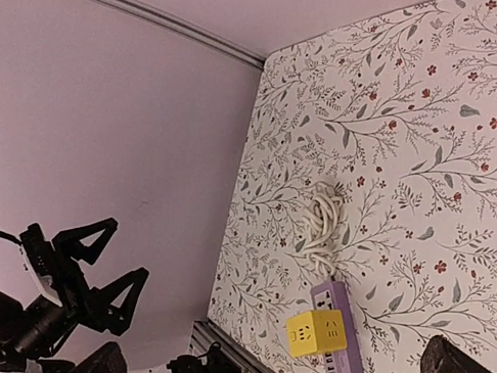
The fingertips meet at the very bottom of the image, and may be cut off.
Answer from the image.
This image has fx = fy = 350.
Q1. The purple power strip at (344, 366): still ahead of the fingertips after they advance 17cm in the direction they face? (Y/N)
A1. Y

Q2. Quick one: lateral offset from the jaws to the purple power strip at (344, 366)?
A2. 0.108m to the right

